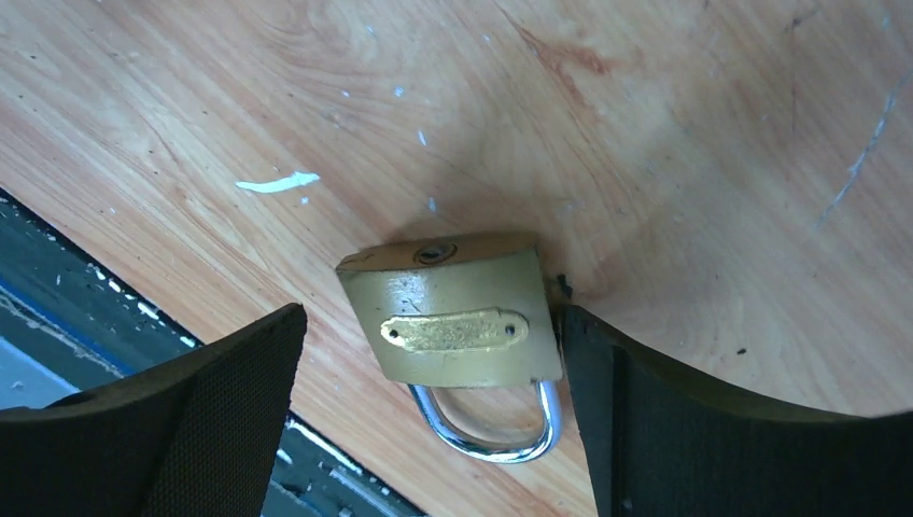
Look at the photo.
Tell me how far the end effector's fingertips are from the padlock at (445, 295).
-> 0.015 m
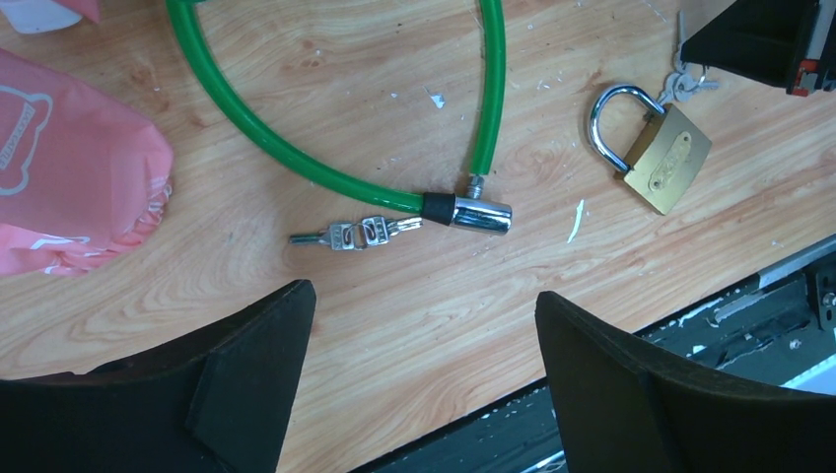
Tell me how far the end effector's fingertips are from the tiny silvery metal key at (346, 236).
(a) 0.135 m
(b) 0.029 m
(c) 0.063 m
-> a
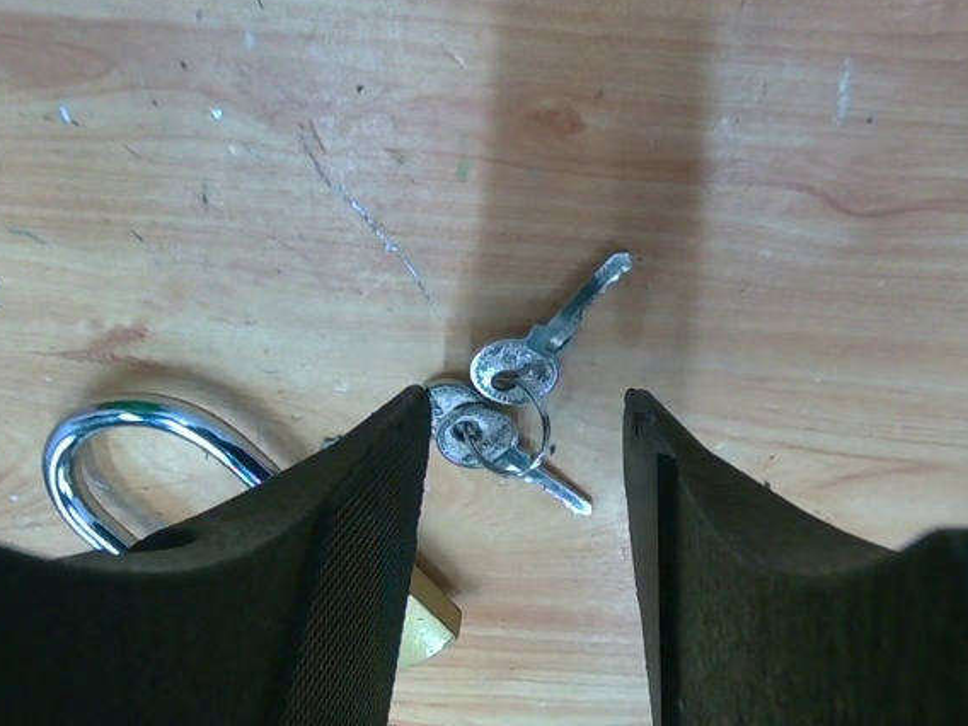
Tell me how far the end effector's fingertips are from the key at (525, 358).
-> 0.012 m
